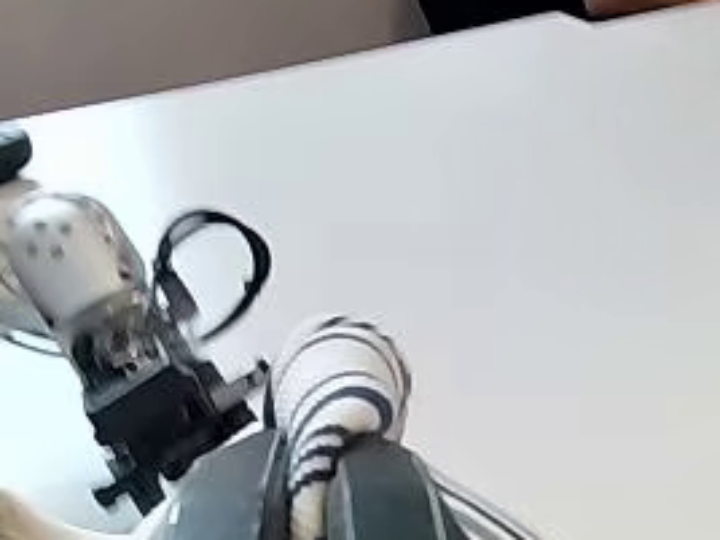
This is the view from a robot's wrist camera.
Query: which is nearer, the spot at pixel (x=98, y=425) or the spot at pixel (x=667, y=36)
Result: spot at pixel (x=98, y=425)
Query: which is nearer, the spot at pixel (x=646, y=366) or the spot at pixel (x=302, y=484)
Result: spot at pixel (x=302, y=484)
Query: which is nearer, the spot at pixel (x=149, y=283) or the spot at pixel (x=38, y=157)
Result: spot at pixel (x=149, y=283)
